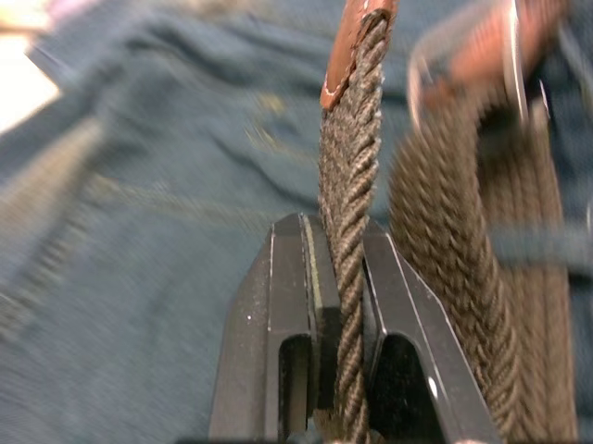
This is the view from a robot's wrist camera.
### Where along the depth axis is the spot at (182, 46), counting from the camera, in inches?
10.6

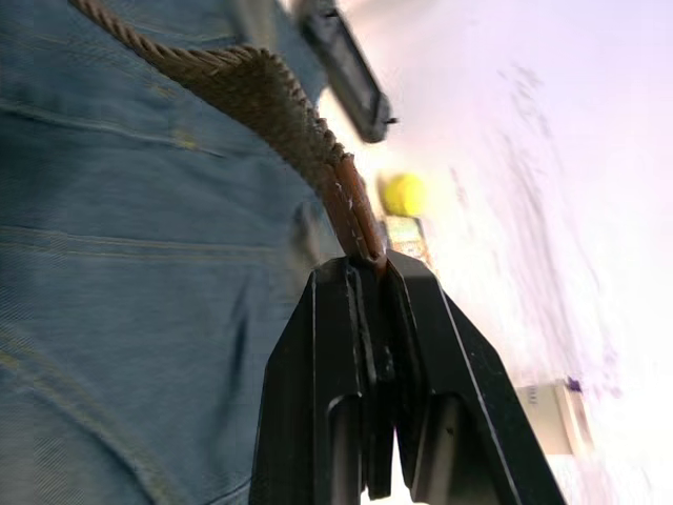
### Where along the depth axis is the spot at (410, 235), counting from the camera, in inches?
23.8

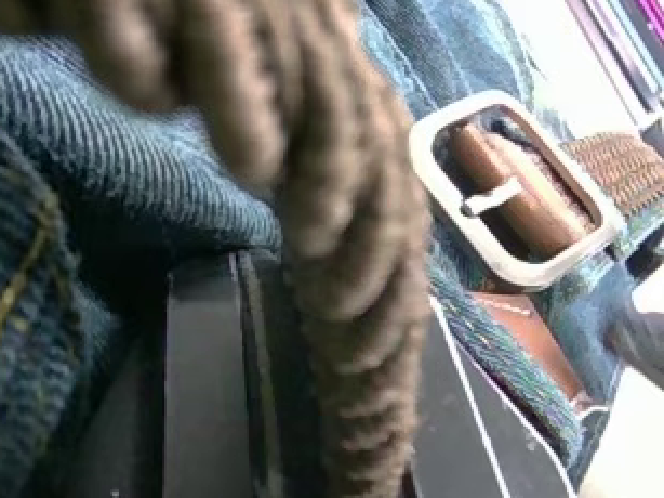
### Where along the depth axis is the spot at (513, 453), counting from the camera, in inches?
2.6

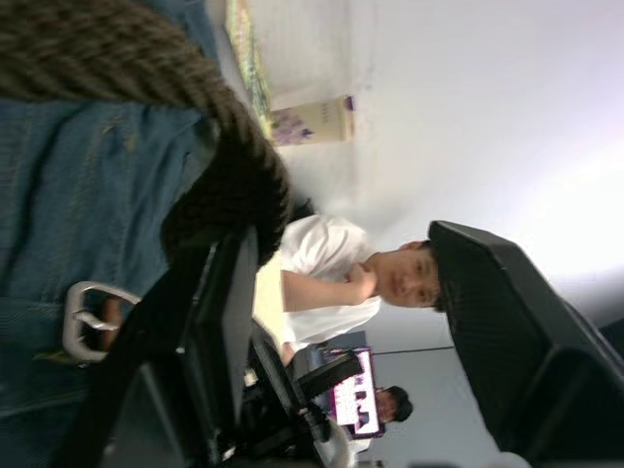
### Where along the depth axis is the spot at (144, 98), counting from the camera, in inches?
2.8

